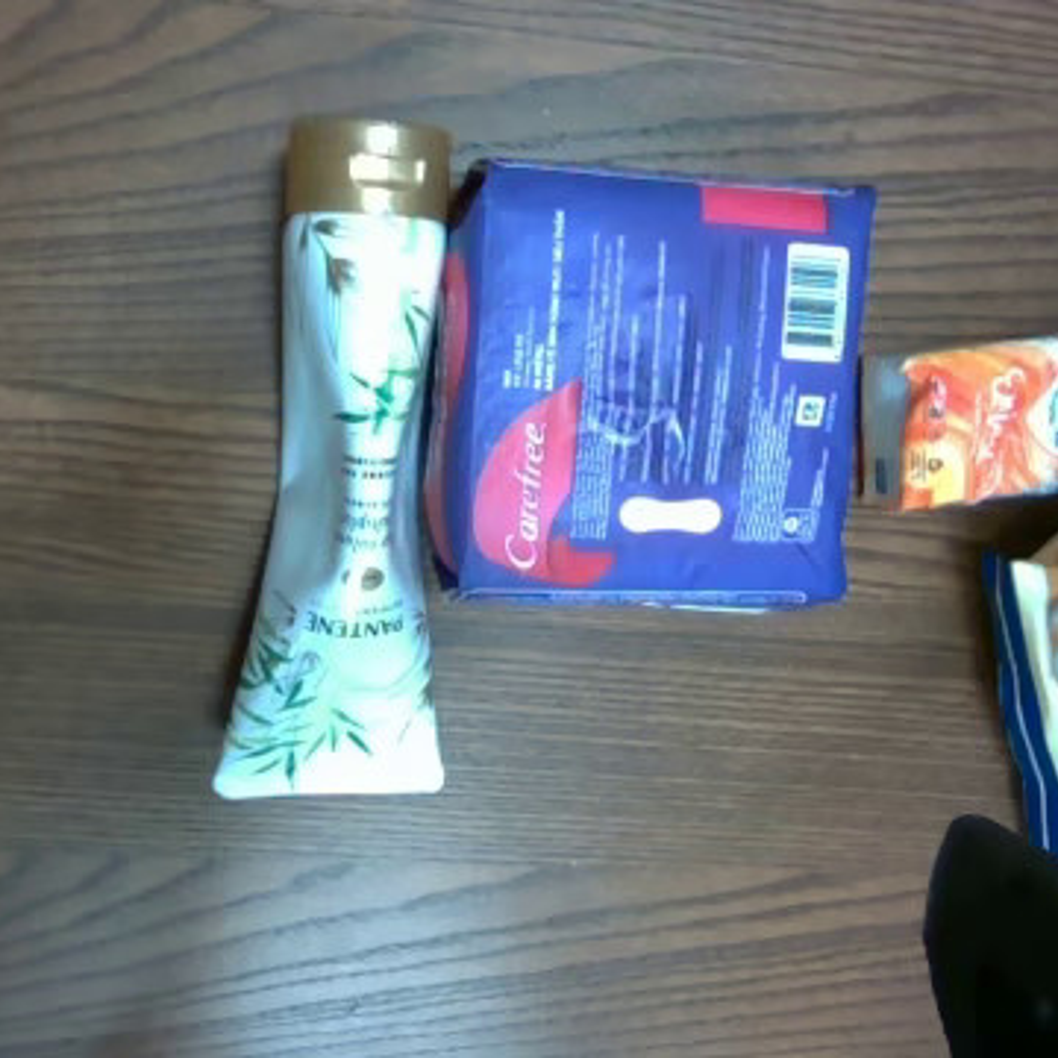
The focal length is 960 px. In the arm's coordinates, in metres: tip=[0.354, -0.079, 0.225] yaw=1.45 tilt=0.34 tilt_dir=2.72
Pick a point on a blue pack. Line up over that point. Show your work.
Blue pack: pixel (642, 395)
Spot straight below the gripper: (342, 563)
Error right in the image ~ 0.084 m
Error up in the image ~ 0.049 m
Image right, in the arm's axes = (cos(yaw), sin(yaw)) = (cos(1.45), sin(1.45)) = (0.121, 0.993)
Image up, in the arm's axes = (-sin(yaw), cos(yaw)) = (-0.993, 0.121)
Move = error right * image right + error up * image up = 0.084 * (0.121, 0.993) + 0.049 * (-0.993, 0.121) = (-0.038, 0.089) m
Goal = tip + move = (0.354, -0.079) + (-0.038, 0.089) = (0.316, 0.010) m
Length of the move = sqrt((-0.038)**2 + 0.089**2) = 0.097 m
Lined up to begin with (within 0.02 m)? 0.097 >= 0.02, so no
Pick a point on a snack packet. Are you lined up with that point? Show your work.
Snack packet: pixel (983, 415)
Spot straight below the gripper: (342, 563)
Error right in the image ~ 0.207 m
Error up in the image ~ 0.045 m
Image right, in the arm's axes = (cos(yaw), sin(yaw)) = (cos(1.45), sin(1.45)) = (0.121, 0.993)
Image up, in the arm's axes = (-sin(yaw), cos(yaw)) = (-0.993, 0.121)
Move = error right * image right + error up * image up = 0.207 * (0.121, 0.993) + 0.045 * (-0.993, 0.121) = (-0.020, 0.211) m
Goal = tip + move = (0.354, -0.079) + (-0.020, 0.211) = (0.334, 0.132) m
Length of the move = sqrt((-0.020)**2 + 0.211**2) = 0.212 m
Lined up (within 0.02 m)? 0.212 >= 0.02, so no
